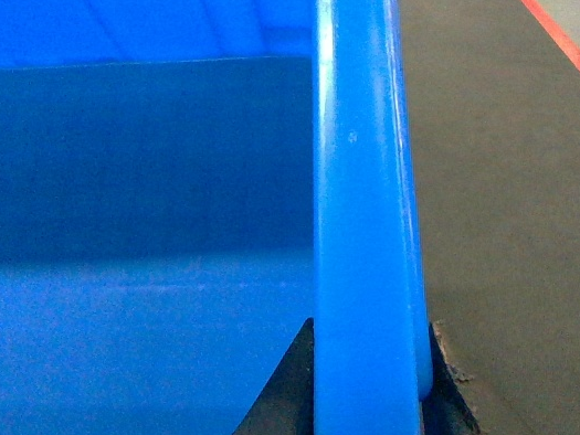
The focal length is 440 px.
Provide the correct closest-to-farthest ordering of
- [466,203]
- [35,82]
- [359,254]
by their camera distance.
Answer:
1. [359,254]
2. [35,82]
3. [466,203]

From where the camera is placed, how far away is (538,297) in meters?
0.40

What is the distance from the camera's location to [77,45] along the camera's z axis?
0.28 m

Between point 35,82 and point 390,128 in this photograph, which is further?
point 35,82

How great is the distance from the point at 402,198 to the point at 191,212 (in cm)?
19.7

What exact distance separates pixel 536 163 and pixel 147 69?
479 millimetres

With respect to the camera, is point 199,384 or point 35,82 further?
point 35,82

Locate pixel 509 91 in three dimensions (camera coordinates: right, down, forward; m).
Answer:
(0.349, -0.201, 0.676)

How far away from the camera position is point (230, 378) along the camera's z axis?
216 mm

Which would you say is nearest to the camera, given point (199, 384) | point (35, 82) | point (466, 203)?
point (199, 384)

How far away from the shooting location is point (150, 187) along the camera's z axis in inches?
10.44

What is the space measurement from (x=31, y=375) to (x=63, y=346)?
20 mm

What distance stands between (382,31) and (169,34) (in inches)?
8.32

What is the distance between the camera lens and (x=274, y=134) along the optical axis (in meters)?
0.26

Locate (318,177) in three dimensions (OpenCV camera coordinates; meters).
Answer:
(0.005, -0.007, 0.077)

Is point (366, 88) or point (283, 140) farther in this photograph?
point (283, 140)

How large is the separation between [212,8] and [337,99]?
195 mm

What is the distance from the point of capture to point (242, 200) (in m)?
0.25

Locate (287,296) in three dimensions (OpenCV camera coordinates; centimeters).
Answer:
(-0.1, 4.1, 23.0)

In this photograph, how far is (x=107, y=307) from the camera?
0.794 ft

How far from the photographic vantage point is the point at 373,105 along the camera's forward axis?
0.08 metres

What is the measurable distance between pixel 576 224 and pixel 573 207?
0.03m

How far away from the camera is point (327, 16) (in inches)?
3.55
